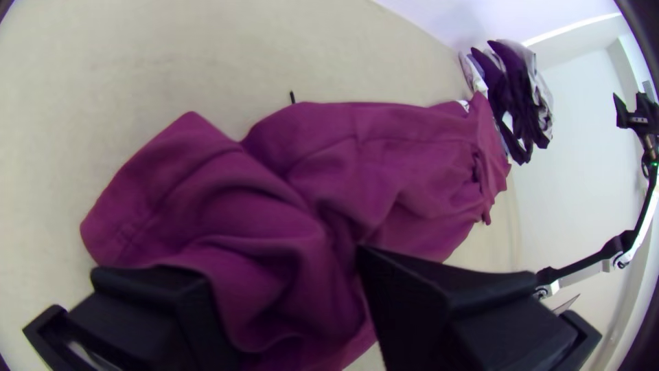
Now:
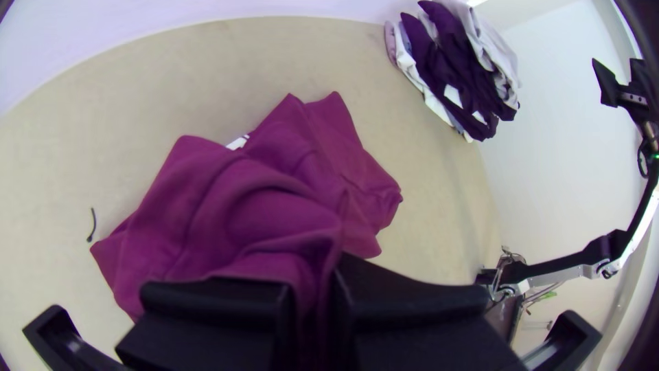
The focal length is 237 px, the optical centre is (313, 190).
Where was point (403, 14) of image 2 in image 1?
[473, 49]
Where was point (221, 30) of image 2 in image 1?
[380, 11]
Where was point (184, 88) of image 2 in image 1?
[372, 40]
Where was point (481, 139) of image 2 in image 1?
[520, 163]
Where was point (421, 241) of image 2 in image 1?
[494, 233]
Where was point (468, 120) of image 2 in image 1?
[515, 144]
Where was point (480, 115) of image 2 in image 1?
[523, 141]
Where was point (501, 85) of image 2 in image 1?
[542, 117]
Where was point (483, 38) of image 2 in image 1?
[537, 77]
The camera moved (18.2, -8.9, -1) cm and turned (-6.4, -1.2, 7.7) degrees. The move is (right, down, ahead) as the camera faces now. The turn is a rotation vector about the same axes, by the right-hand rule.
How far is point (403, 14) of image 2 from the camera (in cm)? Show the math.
Same point in image 1: (473, 49)
Lens distortion: too large to triangulate
Estimated depth ≈ 39.9 cm
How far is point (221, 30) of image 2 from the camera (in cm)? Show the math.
Same point in image 1: (380, 11)
Lens distortion: too large to triangulate
Estimated depth ≈ 23.6 cm
